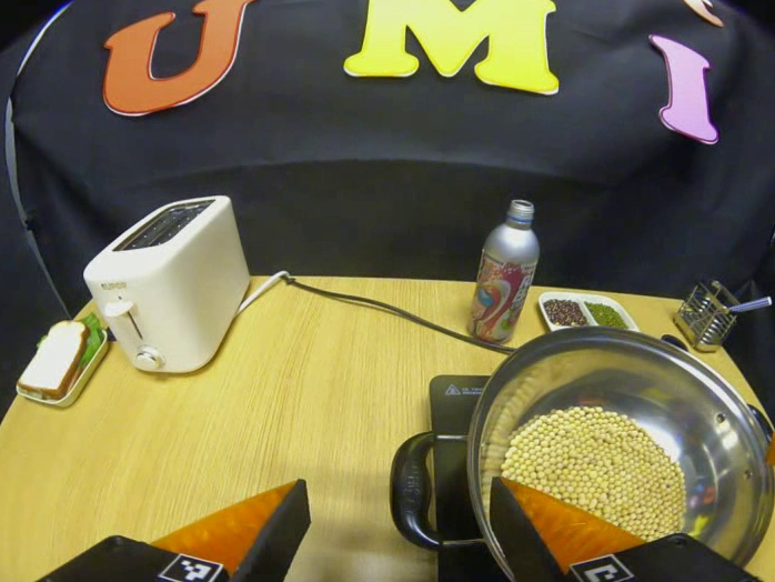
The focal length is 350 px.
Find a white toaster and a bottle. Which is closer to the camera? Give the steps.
White toaster: pixel (167, 277), depth ≈ 26.6 cm
Bottle: pixel (512, 243), depth ≈ 32.7 cm
Depths: 26.6 < 32.7
Closer: white toaster
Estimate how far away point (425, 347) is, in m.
0.38
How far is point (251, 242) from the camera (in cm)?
54.6
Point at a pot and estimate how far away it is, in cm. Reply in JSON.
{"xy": [595, 365], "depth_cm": 27.1}
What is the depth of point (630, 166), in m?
0.49
